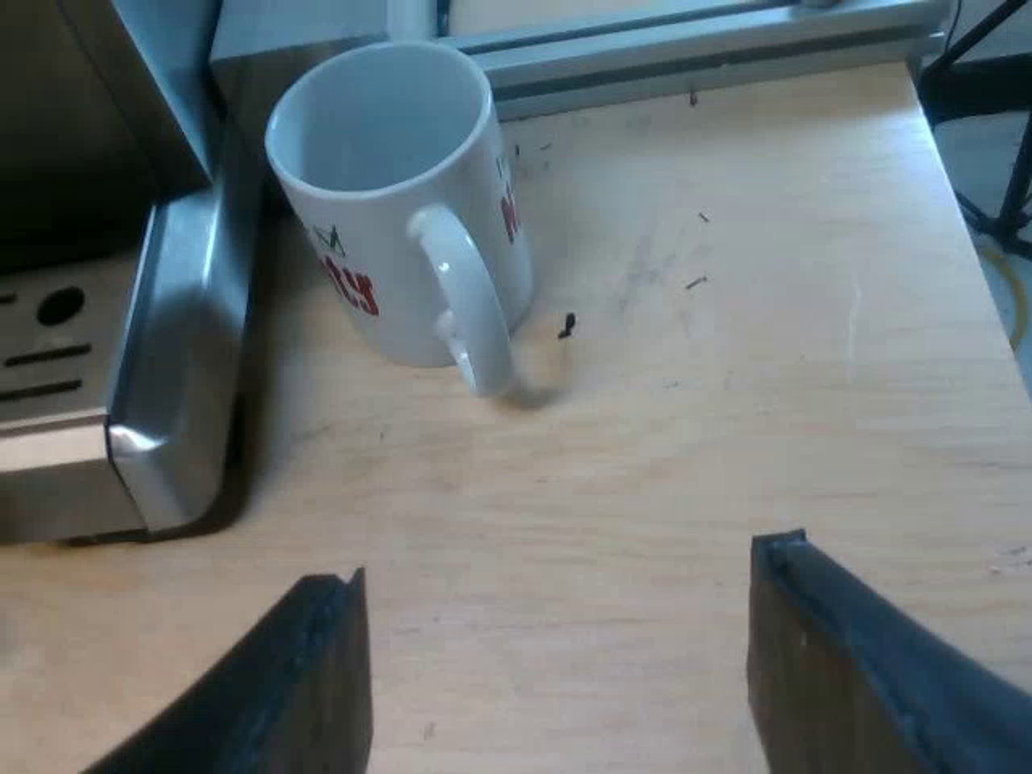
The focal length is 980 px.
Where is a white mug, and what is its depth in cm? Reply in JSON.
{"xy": [403, 194], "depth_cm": 32.0}
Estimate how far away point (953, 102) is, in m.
1.419
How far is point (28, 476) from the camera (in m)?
0.341
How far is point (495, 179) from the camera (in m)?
0.347
